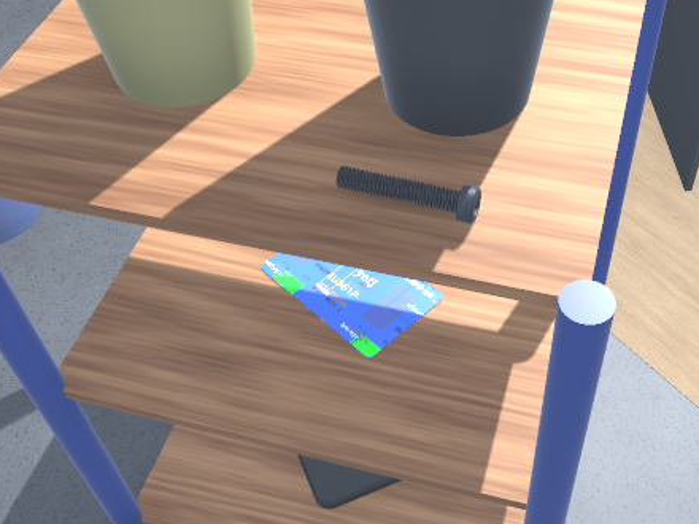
Q: Estimate the true distance between the bolt at pixel <413, 192> and the point at <358, 43>. (Unit: m) Digits only.
A: 0.097
Q: Estimate the true distance between the point at <274, 359> and the point at <512, 515>. (Unit: m) Digits only.
A: 0.193
Q: Estimate the true distance between the point at <696, 381> and the card at pixel <355, 299>. (Unit: m) Digits only.
A: 1.203
Q: Estimate the true distance between the point at <181, 473> and the point at <575, 243>. (Unit: m) Digits only.
A: 0.366
Q: Please tell me whether the point at <575, 243> or the card at pixel <355, 299> is farther from the camera.
A: card at pixel <355, 299>
Q: the point at <696, 381> or the bolt at pixel <413, 192> nearer to camera
A: bolt at pixel <413, 192>
